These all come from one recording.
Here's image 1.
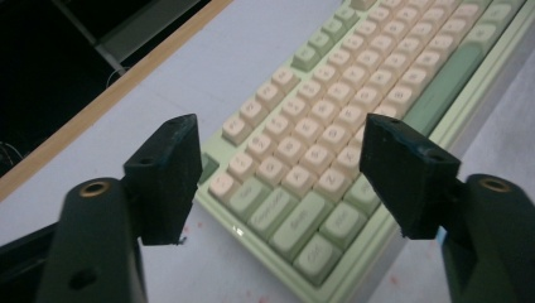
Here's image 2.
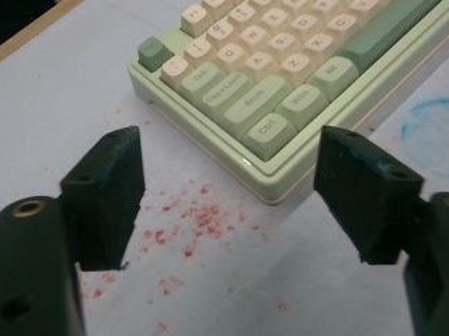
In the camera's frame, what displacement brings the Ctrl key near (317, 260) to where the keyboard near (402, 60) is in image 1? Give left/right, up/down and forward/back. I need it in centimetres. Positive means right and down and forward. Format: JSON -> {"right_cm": 7.2, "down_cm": -12.3, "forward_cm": 5.7}
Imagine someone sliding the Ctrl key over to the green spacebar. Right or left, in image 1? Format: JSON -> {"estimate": "right"}
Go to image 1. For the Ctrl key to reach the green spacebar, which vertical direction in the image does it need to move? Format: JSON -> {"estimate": "up"}
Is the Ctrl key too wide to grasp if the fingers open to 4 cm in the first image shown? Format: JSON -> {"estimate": false}
